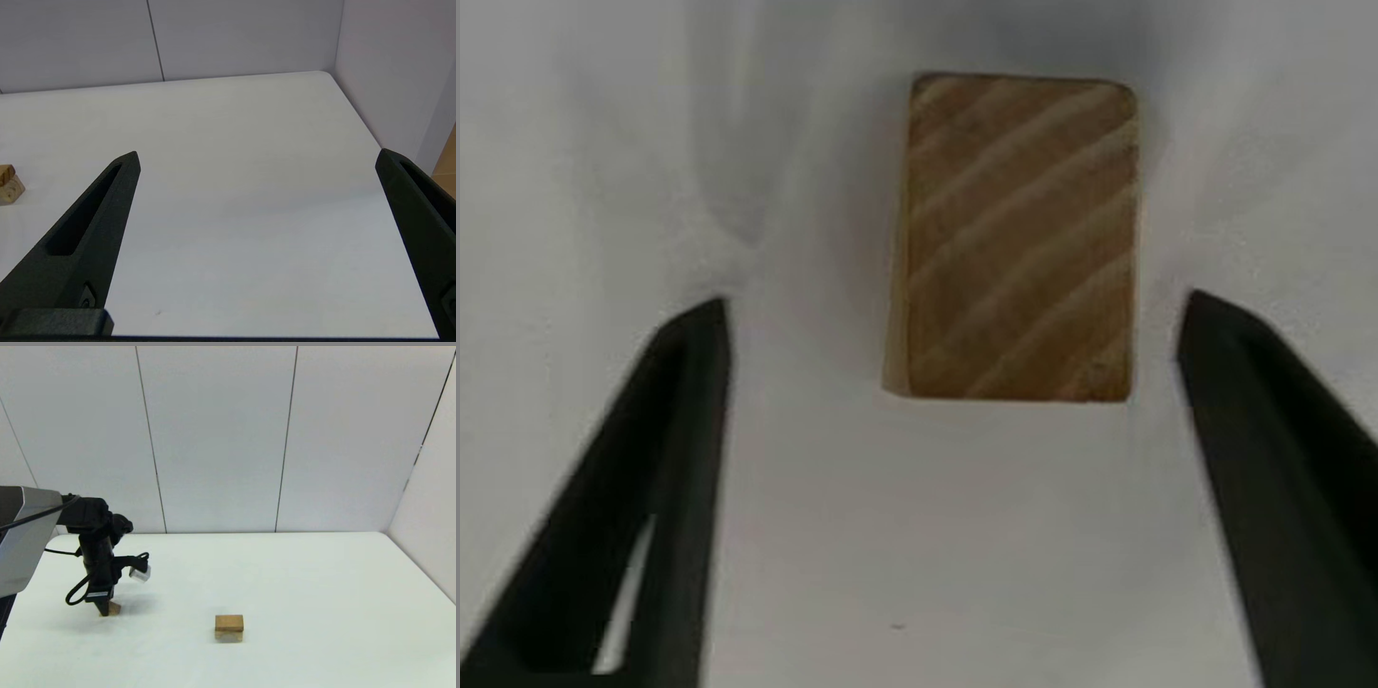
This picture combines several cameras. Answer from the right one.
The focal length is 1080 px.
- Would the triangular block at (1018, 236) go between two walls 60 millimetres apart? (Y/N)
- Y
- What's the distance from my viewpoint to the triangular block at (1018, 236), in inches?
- 4.5 inches
